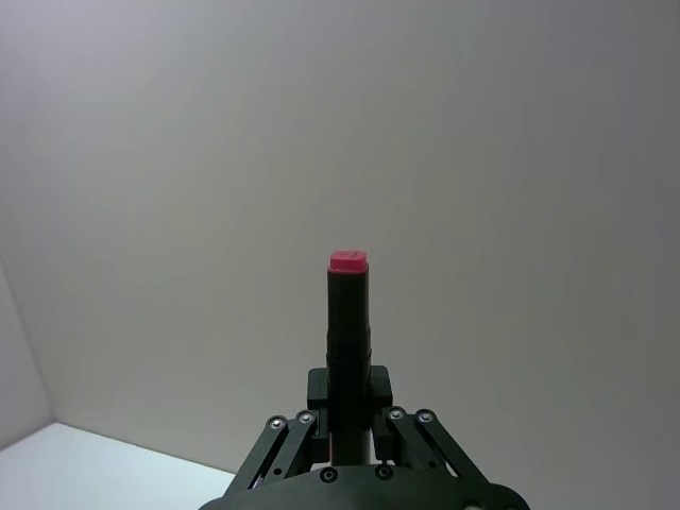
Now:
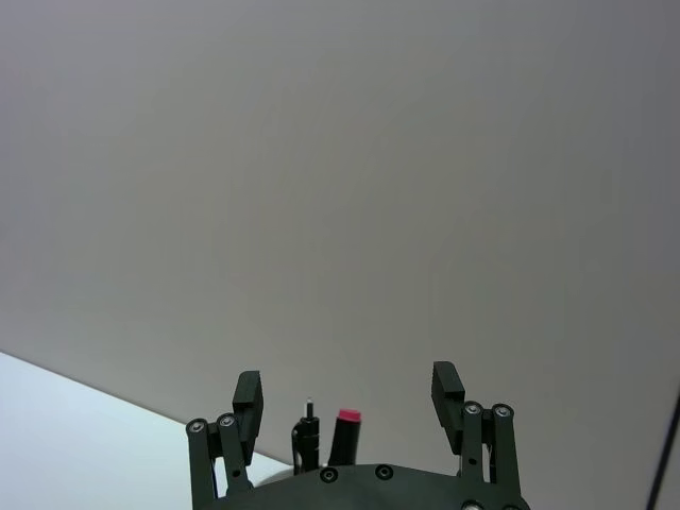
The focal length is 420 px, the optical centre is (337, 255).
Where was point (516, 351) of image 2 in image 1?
[546, 383]
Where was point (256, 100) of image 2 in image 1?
[286, 213]
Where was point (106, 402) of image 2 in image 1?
[216, 479]
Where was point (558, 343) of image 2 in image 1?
[580, 371]
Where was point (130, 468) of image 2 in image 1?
out of view
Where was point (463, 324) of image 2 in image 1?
[494, 367]
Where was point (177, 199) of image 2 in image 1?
[242, 299]
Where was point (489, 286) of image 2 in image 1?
[506, 331]
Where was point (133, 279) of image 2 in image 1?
[219, 370]
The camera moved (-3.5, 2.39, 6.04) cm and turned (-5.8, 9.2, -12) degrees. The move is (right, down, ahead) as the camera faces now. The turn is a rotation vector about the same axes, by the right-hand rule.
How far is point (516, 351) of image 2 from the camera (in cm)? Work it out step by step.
In image 1: (546, 383)
Lens distortion: small
With the camera's turn undone = (546, 383) rotated by (5.8, -9.2, 12) degrees = (440, 362)
Disparity in x = 440 − 516 = -76 px
Pixels from centre = 440 − 337 = 103 px
Depth = (focal length × move right − pixels from centre × move ahead) / disparity = (420 × (-3.5) − 103 × 6.04) / (-76) = (-1470 − 622.12) / (-76) = -2092.12 / (-76) = 27.5 cm
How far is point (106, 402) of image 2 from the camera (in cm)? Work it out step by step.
In image 1: (216, 479)
Lens distortion: small
With the camera's turn undone = (216, 479) rotated by (5.8, -9.2, 12) degrees = (105, 403)
Disparity in x = 105 − 106 = -1 px, too small to triangulate
Depth by eye ≈ 45.6 cm
